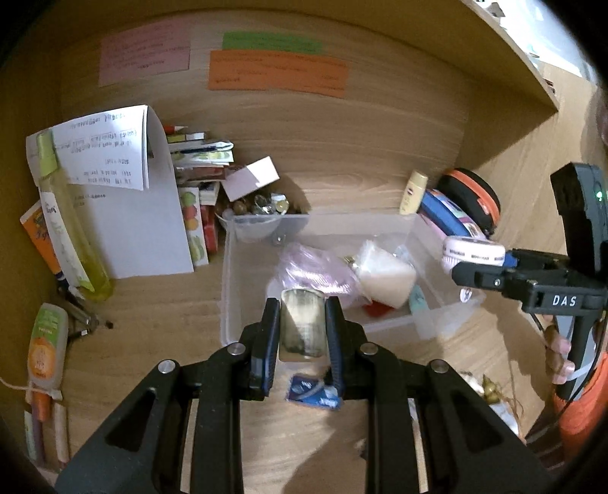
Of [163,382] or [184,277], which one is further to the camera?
[184,277]

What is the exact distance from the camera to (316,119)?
1.075 feet

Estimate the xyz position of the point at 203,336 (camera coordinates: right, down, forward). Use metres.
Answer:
(-0.104, 0.093, 0.214)

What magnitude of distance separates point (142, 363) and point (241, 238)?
0.19 meters

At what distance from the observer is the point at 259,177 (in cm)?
28.9

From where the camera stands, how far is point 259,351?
79mm

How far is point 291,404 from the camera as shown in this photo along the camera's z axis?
173mm

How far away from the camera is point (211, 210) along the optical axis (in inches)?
10.97

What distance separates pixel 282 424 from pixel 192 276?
20.6 centimetres

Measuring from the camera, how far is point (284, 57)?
252 millimetres

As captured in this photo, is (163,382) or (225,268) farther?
(225,268)

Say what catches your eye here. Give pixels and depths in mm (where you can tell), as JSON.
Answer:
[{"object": "clear bin", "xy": [228, 288]}, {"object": "pink bag", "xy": [312, 266], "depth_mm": 209}, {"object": "wall notes", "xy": [277, 70], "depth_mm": 263}, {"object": "cream jar", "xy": [475, 250], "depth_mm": 140}, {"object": "small metal tin", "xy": [303, 322], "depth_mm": 116}]

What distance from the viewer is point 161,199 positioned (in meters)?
0.21

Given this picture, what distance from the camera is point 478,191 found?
1.149 feet

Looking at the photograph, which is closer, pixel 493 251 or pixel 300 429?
pixel 493 251

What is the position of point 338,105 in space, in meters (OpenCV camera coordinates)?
(0.053, -0.221, 0.320)

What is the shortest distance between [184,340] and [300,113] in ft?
1.11

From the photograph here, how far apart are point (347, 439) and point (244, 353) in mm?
157
